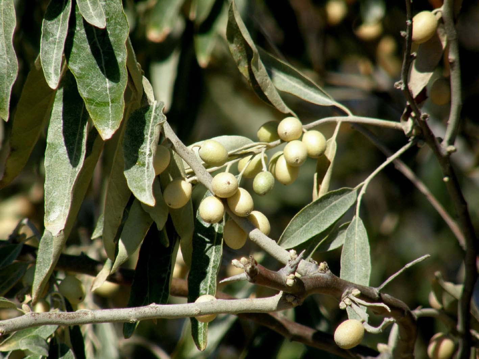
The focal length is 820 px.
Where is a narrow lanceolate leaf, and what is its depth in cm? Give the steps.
Pixel: (64, 152)
Edge pixels: (54, 235), (73, 76)
Size in the image = sqrt((73 - 54)^2 + (235 - 76)^2) = 160 px
True size ≈ 5.6 cm
Depth = focal length * true size / size in the image = 820 * 5.6 / 160 = 28.7 cm
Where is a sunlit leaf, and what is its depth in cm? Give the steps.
Pixel: (142, 150)
Edge pixels: (138, 198), (146, 106)
Size in the image = sqrt((146 - 138)^2 + (198 - 106)^2) = 92 px
True size ≈ 3.1 cm
Depth = focal length * true size / size in the image = 820 * 3.1 / 92 = 27.6 cm
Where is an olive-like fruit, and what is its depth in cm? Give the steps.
Pixel: (423, 26)
Edge pixels: (418, 43), (429, 11)
Size in the image = sqrt((429 - 418)^2 + (43 - 11)^2) = 34 px
True size ≈ 1.3 cm
Depth = focal length * true size / size in the image = 820 * 1.3 / 34 = 31.4 cm
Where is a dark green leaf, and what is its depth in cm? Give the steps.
Pixel: (151, 274)
Edge pixels: (130, 336), (165, 231)
Size in the image = sqrt((165 - 130)^2 + (336 - 231)^2) = 111 px
True size ≈ 4.2 cm
Depth = focal length * true size / size in the image = 820 * 4.2 / 111 = 31.0 cm
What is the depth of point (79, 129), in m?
0.291
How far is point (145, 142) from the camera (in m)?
0.280
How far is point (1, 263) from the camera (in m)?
0.349
